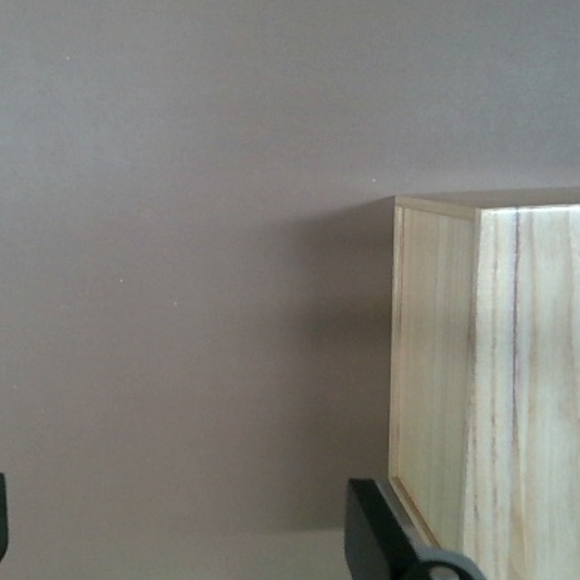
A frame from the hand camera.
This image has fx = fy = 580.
Is 80 cm more than the distance from the fingertips to the wooden box located at (x=544, y=398)?
(A) No
(B) Yes
B

